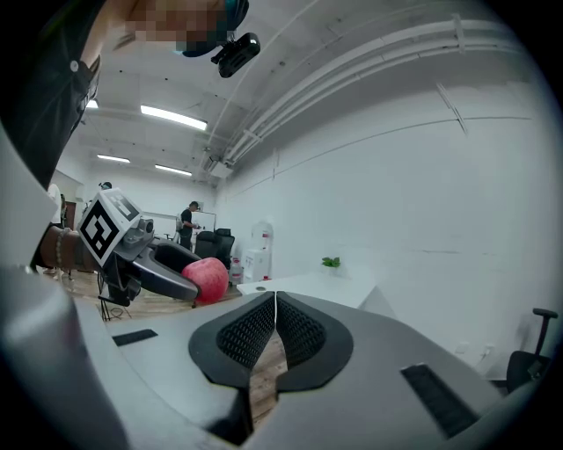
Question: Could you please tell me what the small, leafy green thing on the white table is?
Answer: A green plant.

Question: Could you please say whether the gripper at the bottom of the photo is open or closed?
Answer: Closed, or very nearly so.

Question: From the camera, how far is the spot at pixel (363, 307)? Measure in feet. Just the number.
Answer: 3.0

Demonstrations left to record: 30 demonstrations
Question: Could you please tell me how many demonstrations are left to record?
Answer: There are 30 demonstrations left to record.

Question: The spot at pixel (269, 201) nearer to the lens than the spot at pixel (170, 199)?
Answer: Yes

Question: Need to know if the spot at pixel (201, 122) is further from the camera than the apple at pixel (208, 279).
Answer: Yes

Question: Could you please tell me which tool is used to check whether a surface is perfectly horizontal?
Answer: A spirit level.

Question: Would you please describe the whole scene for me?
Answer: This is a wide-angle view of an indoor room with white walls and long ceiling lights, seen over a gripper with black fingers. On the left, a second gripper device with a black-and-white marker cube is near a round red object, and a person is partly visible at the upper left. Farther back there are a white table, dark office chairs and a person in dark clothes standing.

Question: Can you tell if the spot at pixel (350, 264) is more than 8 ft away from the camera?
Answer: No

